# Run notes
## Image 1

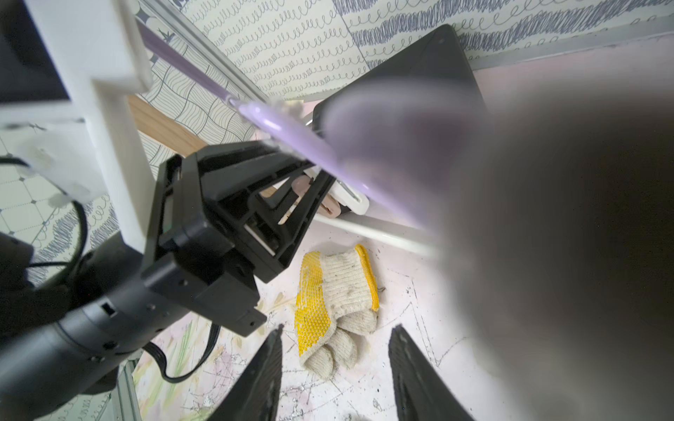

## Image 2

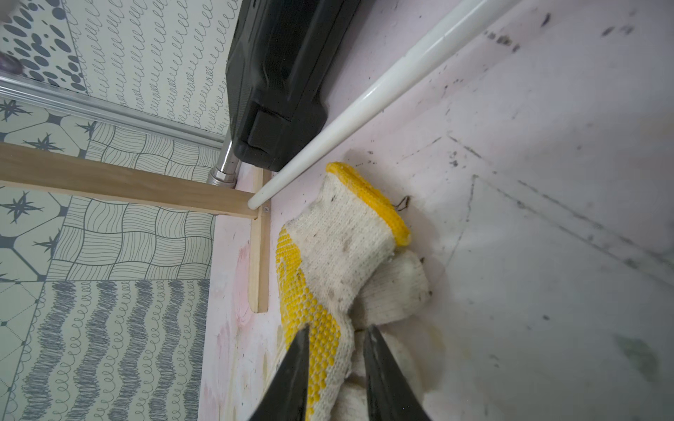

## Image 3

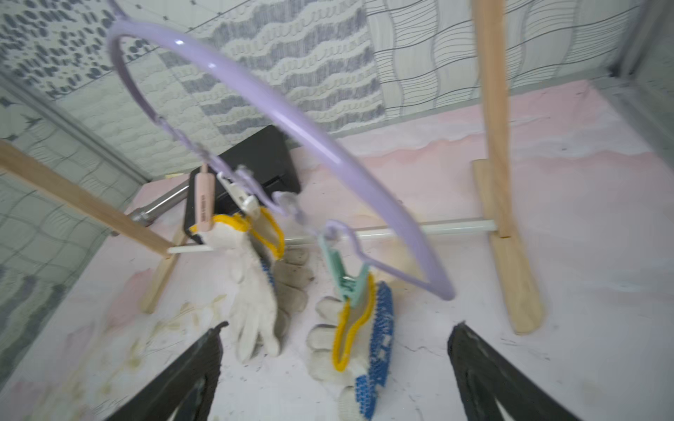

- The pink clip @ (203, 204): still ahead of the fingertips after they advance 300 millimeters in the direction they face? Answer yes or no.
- no
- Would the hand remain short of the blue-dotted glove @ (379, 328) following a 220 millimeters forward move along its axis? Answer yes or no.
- no
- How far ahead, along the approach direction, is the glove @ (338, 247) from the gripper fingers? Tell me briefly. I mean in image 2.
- Close to 51 millimeters.
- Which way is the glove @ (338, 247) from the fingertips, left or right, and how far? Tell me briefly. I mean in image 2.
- 2 millimeters right.
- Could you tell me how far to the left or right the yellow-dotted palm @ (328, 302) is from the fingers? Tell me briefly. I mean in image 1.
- Something like 9 millimeters left.
